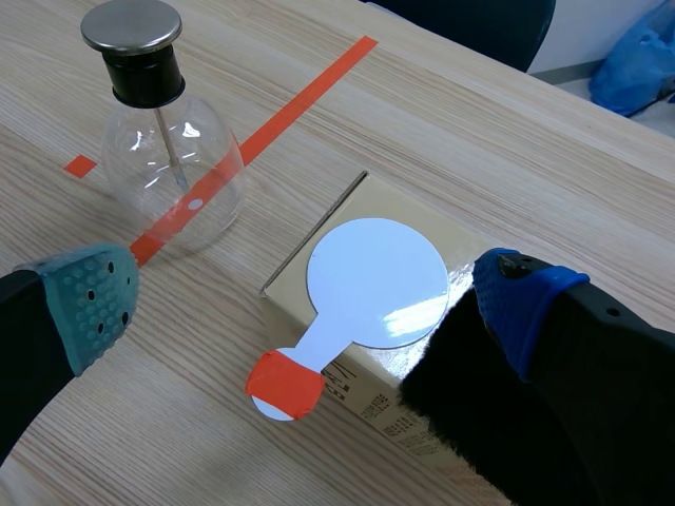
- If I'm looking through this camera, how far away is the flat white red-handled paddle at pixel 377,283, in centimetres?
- The camera is 20.2 cm from the flat white red-handled paddle at pixel 377,283.
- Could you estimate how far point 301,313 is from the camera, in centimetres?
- Looks like 19.2 cm.
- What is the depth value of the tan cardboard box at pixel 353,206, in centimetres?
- About 22.5 cm from the camera.
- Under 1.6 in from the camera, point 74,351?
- no
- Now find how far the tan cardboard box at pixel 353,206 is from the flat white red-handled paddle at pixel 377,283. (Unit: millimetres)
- Just about 47 mm.
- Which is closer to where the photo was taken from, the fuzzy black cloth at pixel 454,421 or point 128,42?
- the fuzzy black cloth at pixel 454,421
